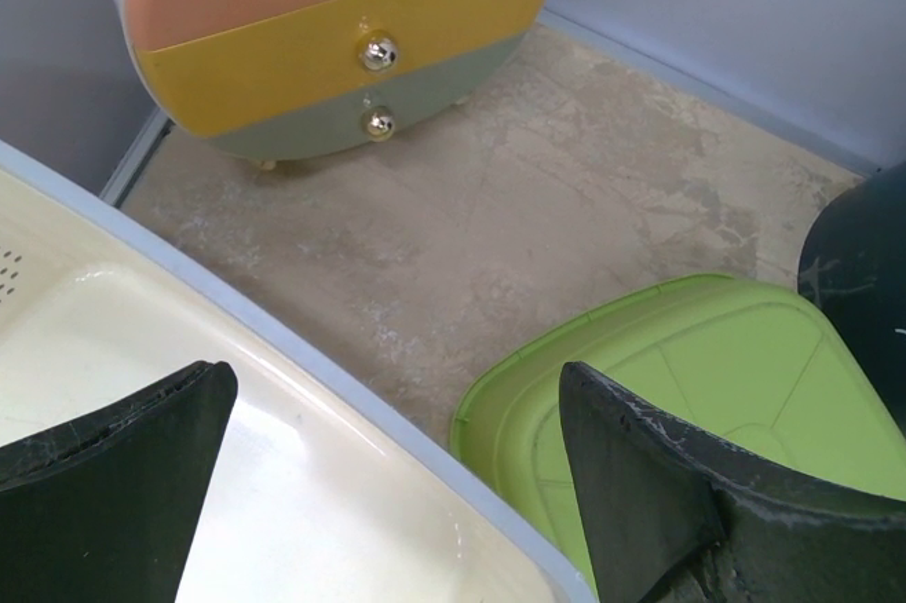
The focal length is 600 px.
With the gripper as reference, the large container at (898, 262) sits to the right.
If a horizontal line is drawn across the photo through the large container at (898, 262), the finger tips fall below it.
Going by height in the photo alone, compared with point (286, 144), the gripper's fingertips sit lower.
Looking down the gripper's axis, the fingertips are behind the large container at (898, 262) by 17.3 cm.
